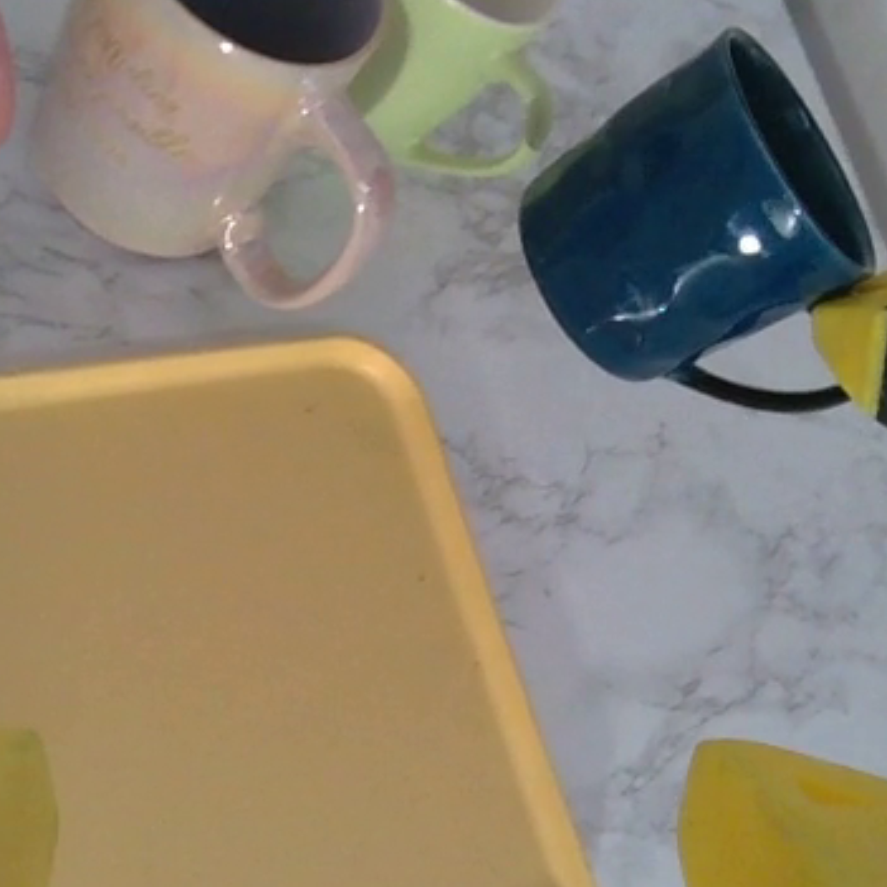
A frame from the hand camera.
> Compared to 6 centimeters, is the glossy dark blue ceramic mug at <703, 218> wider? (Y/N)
Y.
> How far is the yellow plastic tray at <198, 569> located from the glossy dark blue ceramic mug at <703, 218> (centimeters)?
19.6 centimeters.
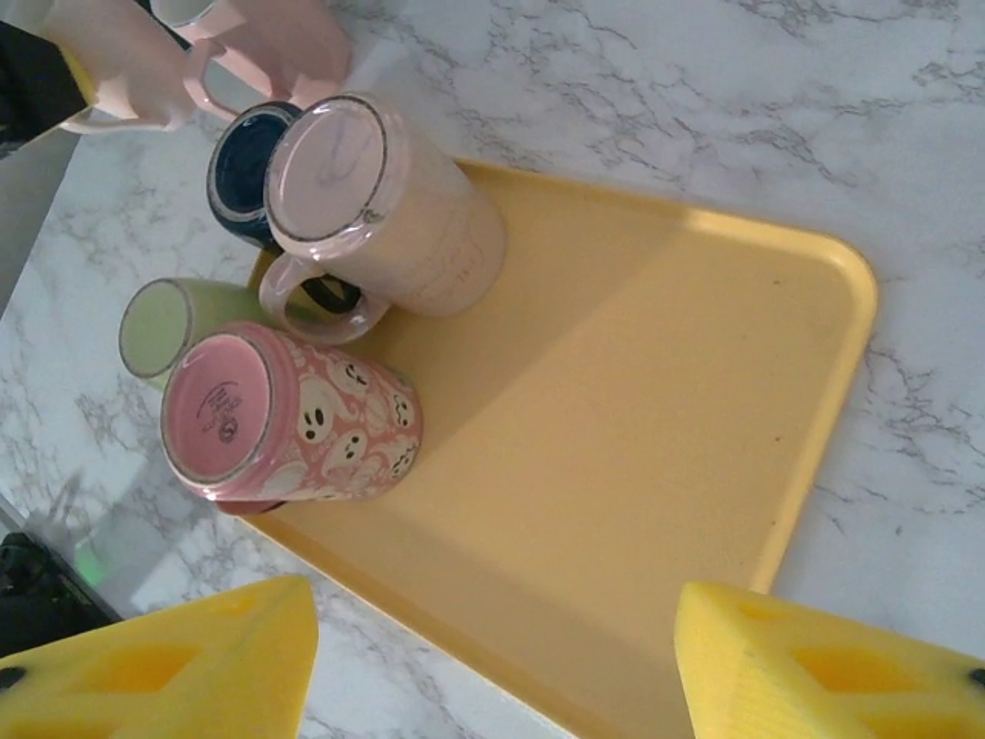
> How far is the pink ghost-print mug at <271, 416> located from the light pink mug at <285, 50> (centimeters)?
26.8 centimeters.
